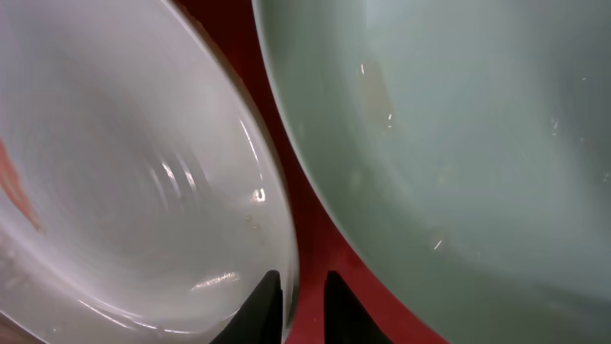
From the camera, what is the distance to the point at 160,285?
0.127 meters

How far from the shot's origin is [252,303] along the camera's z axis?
0.071 metres

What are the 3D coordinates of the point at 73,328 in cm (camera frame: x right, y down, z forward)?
(-11.7, 8.1, 15.7)

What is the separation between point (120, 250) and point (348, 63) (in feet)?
0.389

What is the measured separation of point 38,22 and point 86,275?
111mm

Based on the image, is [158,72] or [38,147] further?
[38,147]

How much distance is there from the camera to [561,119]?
0.214 feet

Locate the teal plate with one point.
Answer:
(458, 124)

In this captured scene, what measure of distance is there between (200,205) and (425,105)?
0.074m

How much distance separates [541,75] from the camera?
6.3 centimetres

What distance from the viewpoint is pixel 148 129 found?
0.096 metres

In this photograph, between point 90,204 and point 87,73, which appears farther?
point 90,204

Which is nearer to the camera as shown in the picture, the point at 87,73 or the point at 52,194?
the point at 87,73

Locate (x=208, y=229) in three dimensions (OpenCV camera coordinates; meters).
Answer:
(-0.032, 0.020, 0.106)

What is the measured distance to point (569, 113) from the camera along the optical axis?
0.211ft

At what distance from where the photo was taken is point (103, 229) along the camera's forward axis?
0.126 metres

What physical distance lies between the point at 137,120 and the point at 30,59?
43mm

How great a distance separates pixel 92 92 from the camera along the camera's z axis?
0.317 ft
